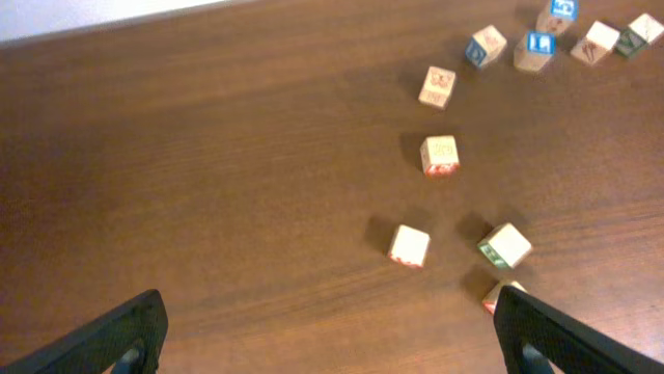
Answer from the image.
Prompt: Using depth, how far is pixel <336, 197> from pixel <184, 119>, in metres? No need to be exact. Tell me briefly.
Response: The segment joining pixel <336, 197> and pixel <184, 119> has a length of 0.21 m.

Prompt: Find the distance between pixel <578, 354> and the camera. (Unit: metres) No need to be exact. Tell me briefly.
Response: Along the camera's viewing axis, pixel <578, 354> is 0.06 m out.

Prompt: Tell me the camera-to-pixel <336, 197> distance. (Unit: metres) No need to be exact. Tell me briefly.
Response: Pixel <336, 197> is at a depth of 0.37 m.

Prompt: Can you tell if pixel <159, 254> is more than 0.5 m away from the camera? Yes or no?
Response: no

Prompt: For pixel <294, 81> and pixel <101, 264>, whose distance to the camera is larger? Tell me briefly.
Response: Given pixel <294, 81> and pixel <101, 264>, the farther one from the lens is pixel <294, 81>.

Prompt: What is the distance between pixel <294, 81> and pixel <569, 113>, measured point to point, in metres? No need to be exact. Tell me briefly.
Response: The vector from pixel <294, 81> to pixel <569, 113> has a length of 0.33 m.

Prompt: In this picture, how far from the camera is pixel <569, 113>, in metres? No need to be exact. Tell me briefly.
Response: Pixel <569, 113> appears at a camera distance of 0.40 m.

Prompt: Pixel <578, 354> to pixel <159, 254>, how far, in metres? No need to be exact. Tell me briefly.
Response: The straight-line distance between pixel <578, 354> and pixel <159, 254> is 0.38 m.

